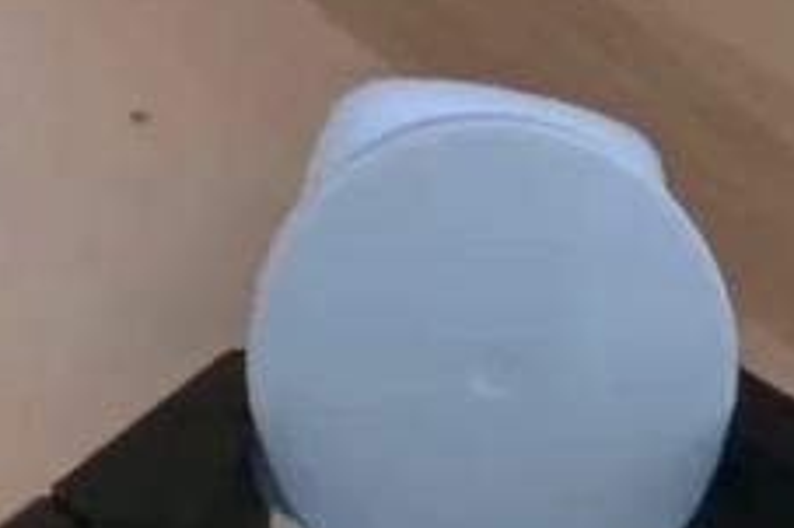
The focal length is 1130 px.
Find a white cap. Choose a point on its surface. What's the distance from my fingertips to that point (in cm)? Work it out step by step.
Where the fingertips would meet: at (480, 394), depth ≈ 10.9 cm
White cap: at (494, 333), depth ≈ 8.9 cm
Forward = object depth - fingertip depth = 8.9 - 10.9 = -2.0 cm
Right of the fingertips ≈ -0.1 cm
Down from the fingertips ≈ -0.8 cm
Straight-line distance = √(forward² + right² + down²) = √((-2.0)² + (-0.1)² + (-0.8)²) = 2.2 cm
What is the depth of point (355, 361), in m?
0.089
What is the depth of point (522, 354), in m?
0.089
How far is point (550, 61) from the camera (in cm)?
17.2
